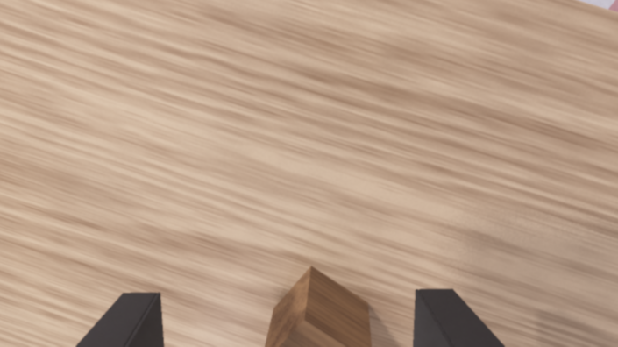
Query: Distance from the end of the fingers to the cube, please.
A: 0.070 m
B: 0.041 m
Result: B: 0.041 m
Query: distance from camera to the surface at [74, 119]?
A: 0.356 m
B: 0.146 m
C: 0.228 m
Result: B: 0.146 m
Query: For the surface at [74, 119], what's the left/right correction for the gripper?
A: 0.082 m to the left
B: 0.082 m to the right
Result: A: 0.082 m to the left
